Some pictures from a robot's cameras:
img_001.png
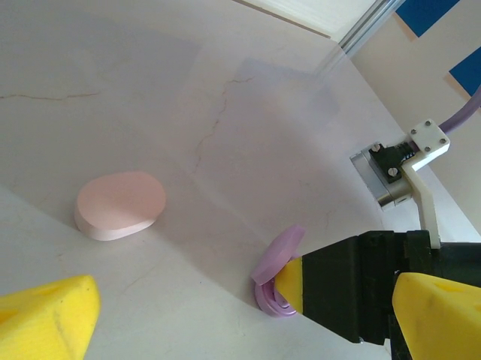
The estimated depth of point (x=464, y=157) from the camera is 24.5 inches.
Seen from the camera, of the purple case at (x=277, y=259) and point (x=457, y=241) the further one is point (x=457, y=241).
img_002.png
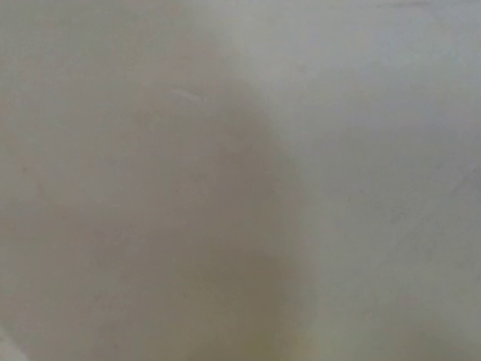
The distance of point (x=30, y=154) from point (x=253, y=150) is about 1.4 inches.
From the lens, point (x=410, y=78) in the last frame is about 2.7 inches away.
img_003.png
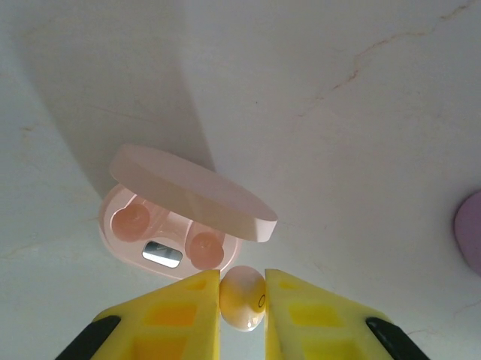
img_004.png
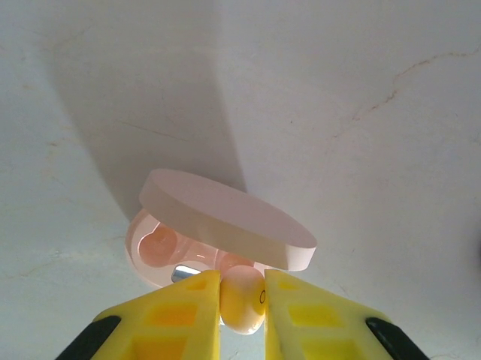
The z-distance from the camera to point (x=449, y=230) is 6.1 inches.
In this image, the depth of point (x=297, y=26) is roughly 4.7 inches.
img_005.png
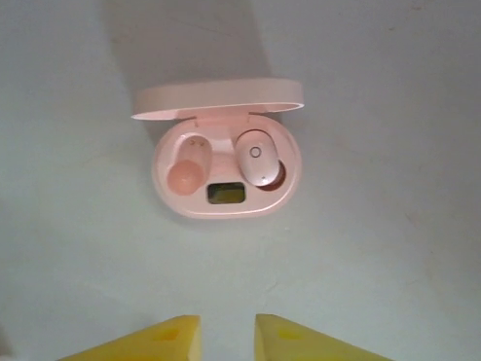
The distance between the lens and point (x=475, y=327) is 6.7 inches.
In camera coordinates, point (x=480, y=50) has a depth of 6.3 inches.
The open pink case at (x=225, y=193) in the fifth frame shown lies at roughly 6.0 inches from the camera.
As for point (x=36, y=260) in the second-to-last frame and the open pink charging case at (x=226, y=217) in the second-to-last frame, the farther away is point (x=36, y=260) in the second-to-last frame.
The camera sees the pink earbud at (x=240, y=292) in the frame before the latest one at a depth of 3.2 inches.
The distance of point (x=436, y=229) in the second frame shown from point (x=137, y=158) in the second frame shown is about 1.5 inches.
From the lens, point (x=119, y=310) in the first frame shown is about 7.1 inches away.
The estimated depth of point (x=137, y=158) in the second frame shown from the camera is 3.3 inches.
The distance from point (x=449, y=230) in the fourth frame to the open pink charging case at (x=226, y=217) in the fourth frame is 5.5 inches.
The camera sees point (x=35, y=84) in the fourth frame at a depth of 4.3 inches.
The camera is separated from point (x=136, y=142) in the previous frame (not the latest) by 4.7 inches.
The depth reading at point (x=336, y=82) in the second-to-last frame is 5.0 inches.
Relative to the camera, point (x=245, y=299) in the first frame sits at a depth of 9.1 inches.
